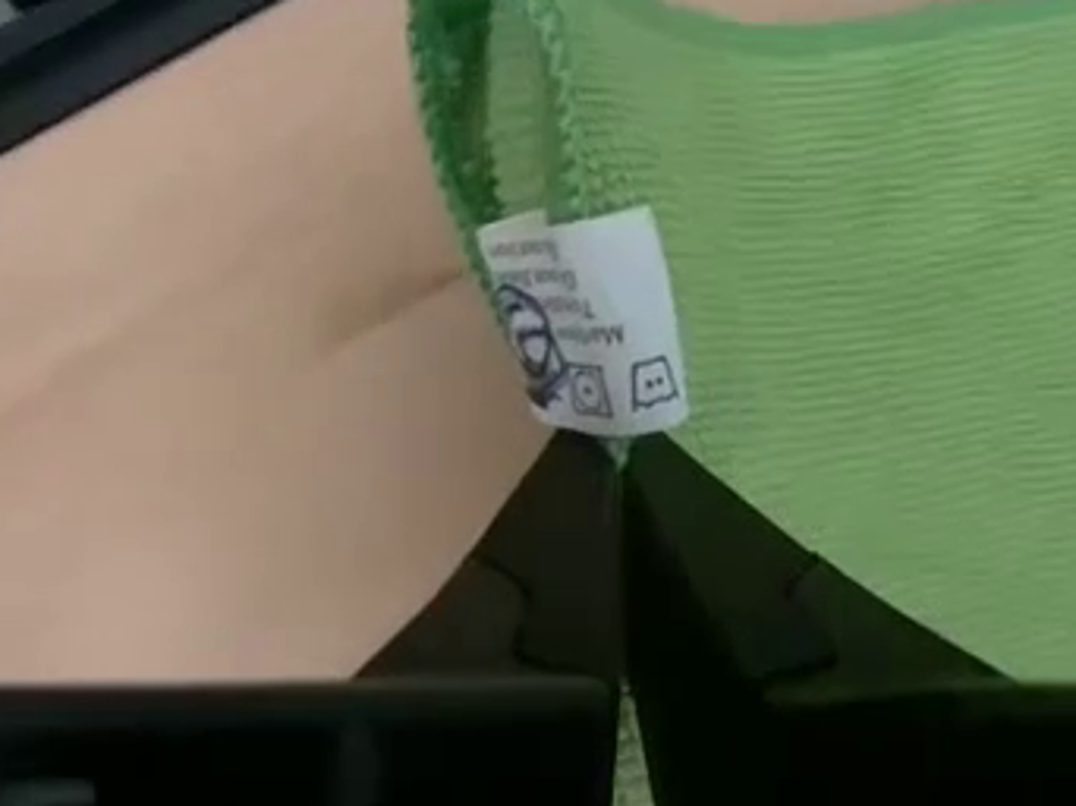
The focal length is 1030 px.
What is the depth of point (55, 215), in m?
0.164
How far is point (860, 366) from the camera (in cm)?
16.0
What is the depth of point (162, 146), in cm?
16.6
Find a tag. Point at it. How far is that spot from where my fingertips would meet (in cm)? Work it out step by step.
Where the fingertips would meet: pixel (627, 470), depth ≈ 10.9 cm
Tag: pixel (586, 319), depth ≈ 10.1 cm
Forward = object depth - fingertip depth = 10.1 - 10.9 = -0.8 cm
Right of the fingertips ≈ -0.5 cm
Down from the fingertips ≈ -1.6 cm
Total distance = √(forward² + right² + down²) = √((-0.8)² + (-0.5)² + (-1.6)²) = 1.9 cm
